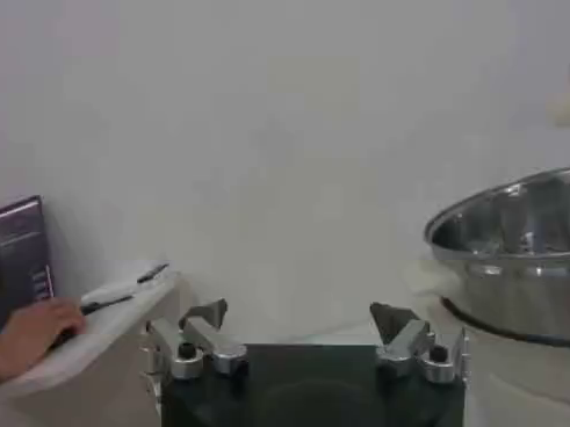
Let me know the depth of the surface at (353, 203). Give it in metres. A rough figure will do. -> roughly 0.72 m
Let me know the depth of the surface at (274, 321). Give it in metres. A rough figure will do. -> roughly 0.80 m
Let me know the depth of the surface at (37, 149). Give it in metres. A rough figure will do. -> roughly 0.81 m
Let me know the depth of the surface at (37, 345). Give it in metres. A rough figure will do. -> roughly 0.52 m
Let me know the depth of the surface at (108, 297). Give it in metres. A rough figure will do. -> roughly 0.73 m
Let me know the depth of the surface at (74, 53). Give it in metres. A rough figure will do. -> roughly 0.76 m
